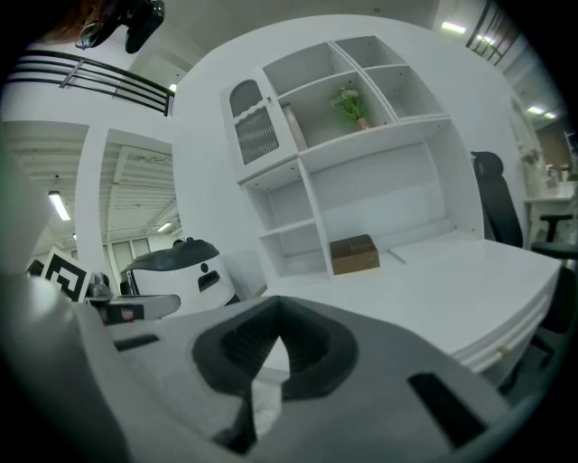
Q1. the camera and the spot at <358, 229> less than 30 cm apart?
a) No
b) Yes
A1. a

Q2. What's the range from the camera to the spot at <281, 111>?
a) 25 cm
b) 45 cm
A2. b

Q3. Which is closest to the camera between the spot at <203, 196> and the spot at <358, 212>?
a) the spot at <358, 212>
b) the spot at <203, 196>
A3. a

